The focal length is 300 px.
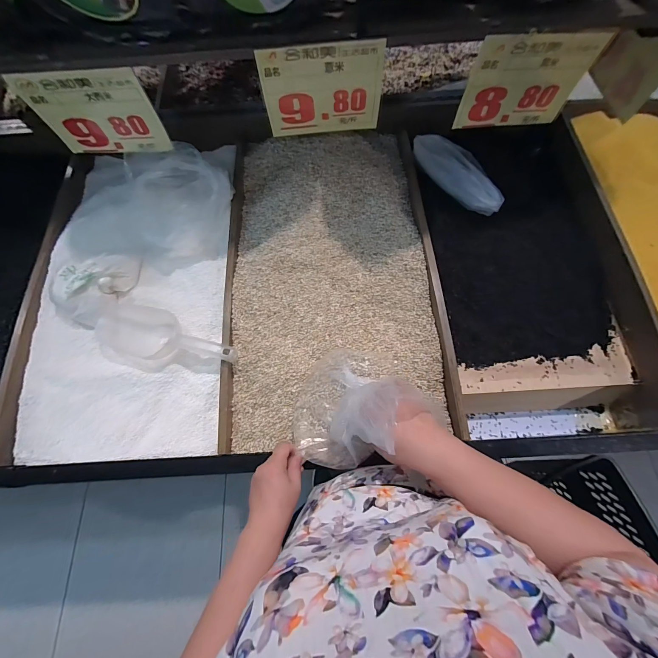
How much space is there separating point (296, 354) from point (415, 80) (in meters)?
0.88

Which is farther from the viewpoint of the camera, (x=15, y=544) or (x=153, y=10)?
(x=15, y=544)

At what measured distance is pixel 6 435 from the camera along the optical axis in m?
0.55

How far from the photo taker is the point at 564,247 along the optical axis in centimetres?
64.1

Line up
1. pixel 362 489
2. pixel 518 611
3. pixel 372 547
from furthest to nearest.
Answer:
pixel 362 489
pixel 372 547
pixel 518 611

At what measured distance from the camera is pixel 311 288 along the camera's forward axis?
601mm

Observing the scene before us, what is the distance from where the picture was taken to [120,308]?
62.0 cm

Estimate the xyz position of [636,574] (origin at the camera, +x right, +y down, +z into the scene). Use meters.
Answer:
(0.261, 0.209, 0.258)

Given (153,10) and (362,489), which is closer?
(362,489)

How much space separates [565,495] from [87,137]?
170.2 cm

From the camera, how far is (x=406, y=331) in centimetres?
60.9

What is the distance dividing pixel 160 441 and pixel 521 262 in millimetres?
797

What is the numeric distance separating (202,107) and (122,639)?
200.7cm

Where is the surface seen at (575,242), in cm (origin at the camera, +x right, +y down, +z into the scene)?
(51.6, -18.1, 63.6)

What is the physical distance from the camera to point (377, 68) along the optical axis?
0.51 m

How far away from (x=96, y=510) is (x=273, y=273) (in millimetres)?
1518

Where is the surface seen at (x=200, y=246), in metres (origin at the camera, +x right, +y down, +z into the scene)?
(-0.275, -0.177, 0.648)

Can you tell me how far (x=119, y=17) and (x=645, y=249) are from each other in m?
1.04

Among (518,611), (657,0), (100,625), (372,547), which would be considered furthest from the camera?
(100,625)

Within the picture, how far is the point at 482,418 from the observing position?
25.94 inches

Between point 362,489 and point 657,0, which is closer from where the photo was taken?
point 362,489

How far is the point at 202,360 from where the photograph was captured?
600 mm

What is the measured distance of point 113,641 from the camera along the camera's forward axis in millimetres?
1247
